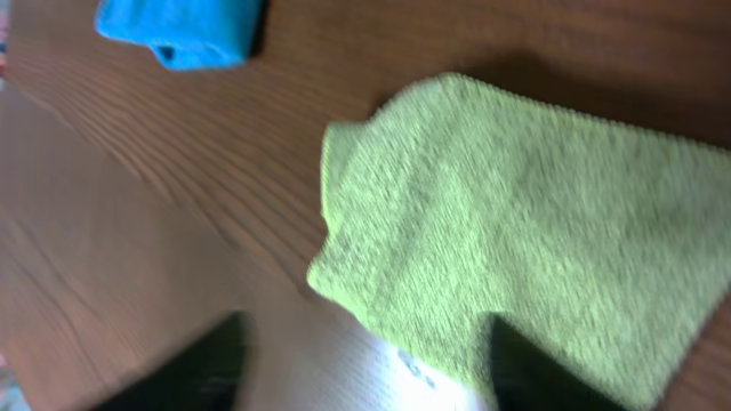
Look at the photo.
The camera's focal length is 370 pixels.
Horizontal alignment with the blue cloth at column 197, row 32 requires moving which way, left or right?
Left
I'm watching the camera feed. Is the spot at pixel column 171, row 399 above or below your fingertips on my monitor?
Below
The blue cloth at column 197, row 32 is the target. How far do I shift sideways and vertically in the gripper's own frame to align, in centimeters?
11.6 cm left, 7.3 cm up
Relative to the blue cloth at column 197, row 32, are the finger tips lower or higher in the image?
Lower
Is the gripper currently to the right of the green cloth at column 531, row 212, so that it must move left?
No
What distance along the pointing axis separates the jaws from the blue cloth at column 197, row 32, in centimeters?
About 21.0 cm
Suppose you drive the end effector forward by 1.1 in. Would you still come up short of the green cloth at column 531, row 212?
Yes
